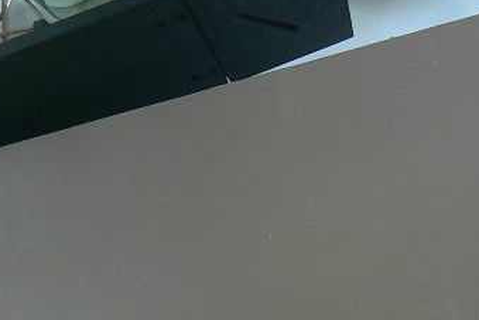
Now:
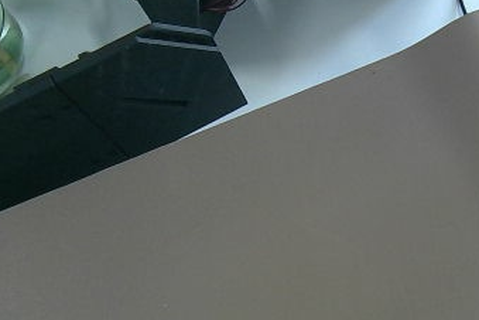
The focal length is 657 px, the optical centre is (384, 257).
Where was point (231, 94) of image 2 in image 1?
[340, 23]
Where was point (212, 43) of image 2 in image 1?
out of view
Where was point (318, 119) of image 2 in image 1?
[442, 60]
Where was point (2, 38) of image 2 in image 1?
out of view
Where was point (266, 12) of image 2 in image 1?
out of view
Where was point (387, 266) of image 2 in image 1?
out of view
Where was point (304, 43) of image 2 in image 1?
out of view
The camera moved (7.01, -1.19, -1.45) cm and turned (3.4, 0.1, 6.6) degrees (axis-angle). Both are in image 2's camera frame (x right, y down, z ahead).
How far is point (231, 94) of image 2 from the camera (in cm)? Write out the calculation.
In image 1: (340, 23)
Lens distortion: small
With the camera's turn undone = (340, 23) rotated by (-3.4, -0.1, -6.6) degrees = (316, 72)
Disparity in x = 316 - 231 = 85 px
Pixels from centre = 316 - 384 = -68 px
Depth = (focal length * move right - pixels from centre * move ahead) / disparity = (657 * 7.01 - (-68) * (-1.45)) / 85 = (4605.57 - 98.6) / 85 = 4506.97 / 85 = 53.0 cm
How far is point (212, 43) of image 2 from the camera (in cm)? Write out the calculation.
In image 1: out of view, so can't triangulate
Depth by eye: about 47.6 cm
